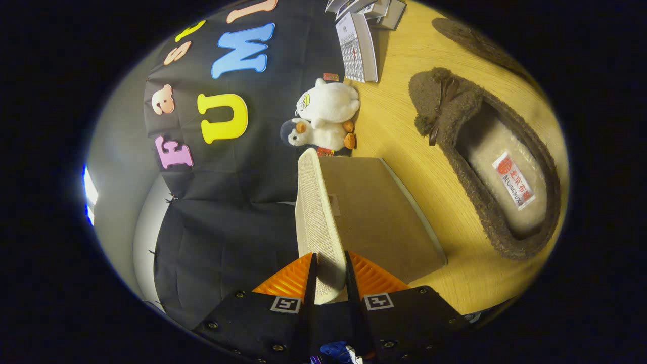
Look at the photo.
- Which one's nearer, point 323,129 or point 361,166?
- Point 361,166, it seems.
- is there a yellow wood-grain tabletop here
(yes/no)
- yes
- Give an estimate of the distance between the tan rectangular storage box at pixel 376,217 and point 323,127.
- roughly 14 inches
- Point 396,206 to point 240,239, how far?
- Looks like 36 inches.
